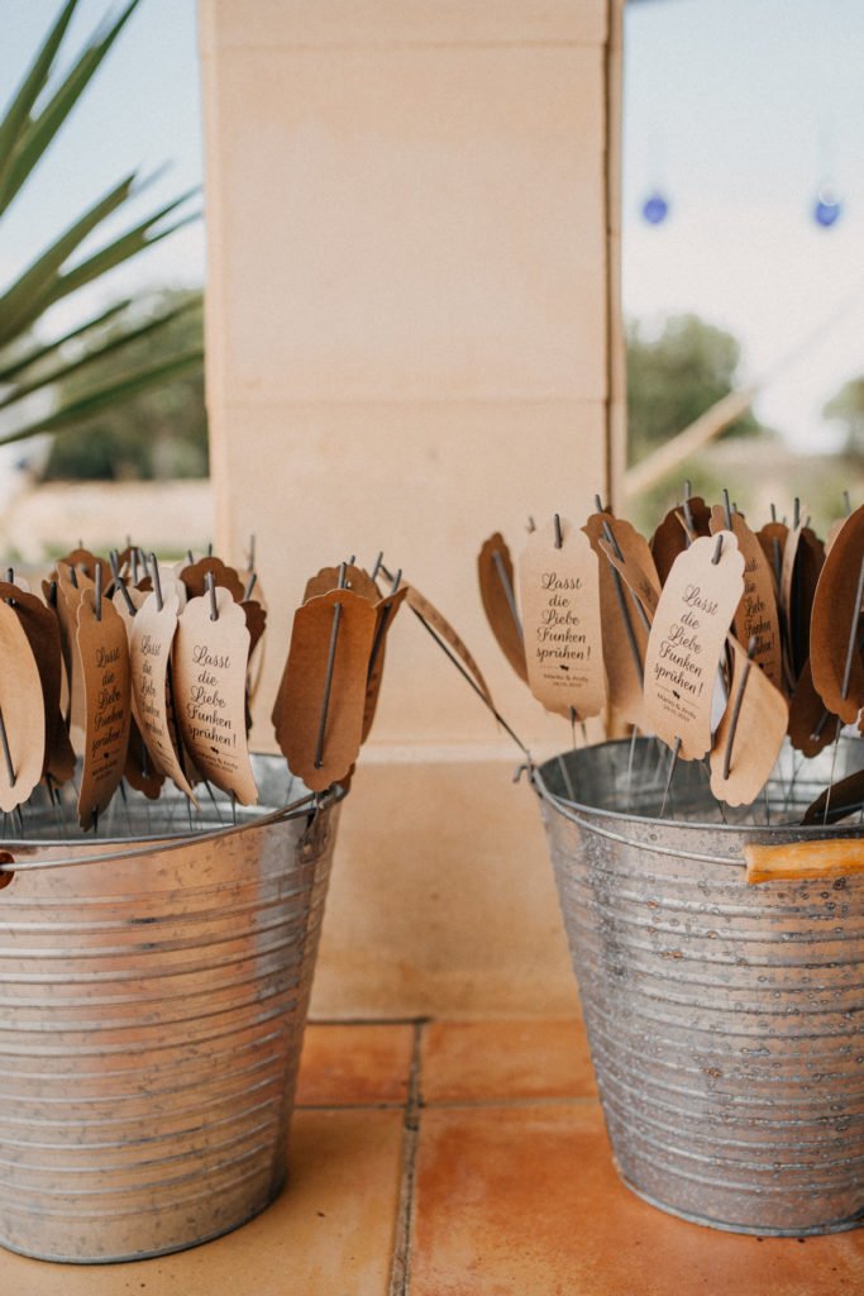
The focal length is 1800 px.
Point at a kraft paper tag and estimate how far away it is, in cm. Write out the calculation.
Pixel: (103, 704)
Opposite edges: (90, 825), (103, 600)
Apparent span = sqrt((103 - 90)**2 + (825 - 600)**2) = 225 px
Actual span ~ 9.7 cm
Depth = focal length * actual span / apparent span = 1800 * 9.7 / 225 = 77.6 cm
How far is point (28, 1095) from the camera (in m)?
0.77
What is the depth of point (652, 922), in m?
0.77
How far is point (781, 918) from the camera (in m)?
0.75
